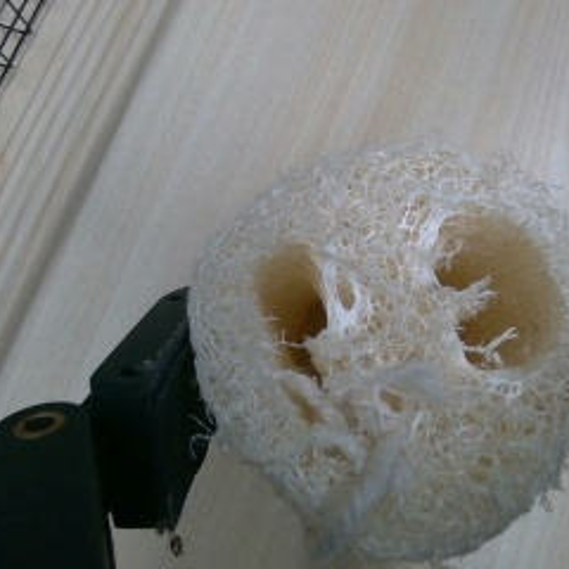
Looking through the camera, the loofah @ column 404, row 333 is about 62 millimetres away.
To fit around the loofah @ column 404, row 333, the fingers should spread 49 millimetres.
